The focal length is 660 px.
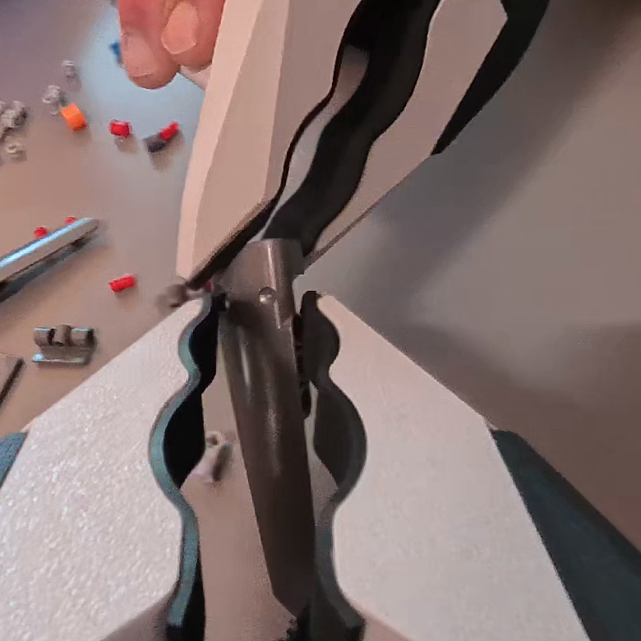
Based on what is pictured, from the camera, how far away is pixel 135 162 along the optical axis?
12.40 inches

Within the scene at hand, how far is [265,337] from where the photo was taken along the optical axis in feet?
0.474

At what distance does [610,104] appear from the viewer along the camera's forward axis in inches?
11.14

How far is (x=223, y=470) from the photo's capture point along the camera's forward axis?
0.703ft

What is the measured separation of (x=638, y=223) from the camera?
24.7 centimetres

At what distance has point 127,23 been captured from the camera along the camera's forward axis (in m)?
0.162

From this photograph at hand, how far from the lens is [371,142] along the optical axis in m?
0.162

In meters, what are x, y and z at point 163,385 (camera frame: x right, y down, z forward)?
(-0.025, 0.011, 0.101)

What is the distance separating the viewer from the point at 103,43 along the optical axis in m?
0.380

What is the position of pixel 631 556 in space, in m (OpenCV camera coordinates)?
(0.035, 0.028, 0.078)

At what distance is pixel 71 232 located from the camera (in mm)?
281
